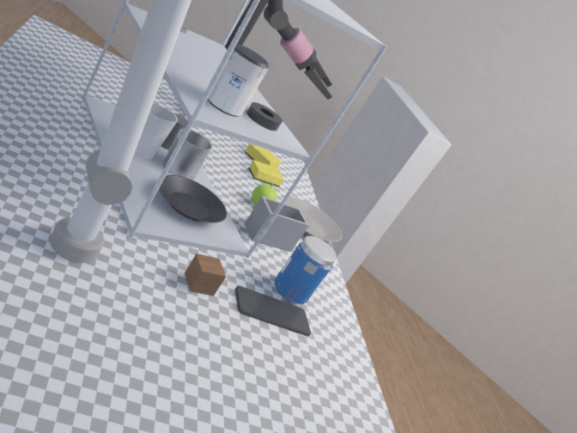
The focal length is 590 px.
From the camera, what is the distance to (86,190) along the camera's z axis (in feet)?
2.928

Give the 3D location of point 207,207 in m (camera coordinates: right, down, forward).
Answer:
(-0.175, -0.019, 1.274)

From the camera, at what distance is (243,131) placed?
104.4 centimetres

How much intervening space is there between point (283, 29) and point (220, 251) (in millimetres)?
752

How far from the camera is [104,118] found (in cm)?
136.6

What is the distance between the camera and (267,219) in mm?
1270

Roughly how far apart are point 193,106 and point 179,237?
0.260 m

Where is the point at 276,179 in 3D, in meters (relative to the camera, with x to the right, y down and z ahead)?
(-0.032, -0.098, 1.600)

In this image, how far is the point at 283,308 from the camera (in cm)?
112.8

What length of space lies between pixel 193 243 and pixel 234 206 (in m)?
0.261

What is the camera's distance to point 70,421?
697mm

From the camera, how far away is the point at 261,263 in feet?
4.064

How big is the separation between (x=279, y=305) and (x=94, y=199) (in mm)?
415

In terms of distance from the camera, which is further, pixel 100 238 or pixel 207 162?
pixel 207 162

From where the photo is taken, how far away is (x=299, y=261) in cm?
114.3

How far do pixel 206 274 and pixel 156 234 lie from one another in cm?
14.7

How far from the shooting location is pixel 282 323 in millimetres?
1085

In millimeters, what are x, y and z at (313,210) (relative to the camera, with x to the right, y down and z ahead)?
(67, -17, 1578)

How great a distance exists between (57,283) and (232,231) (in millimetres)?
453
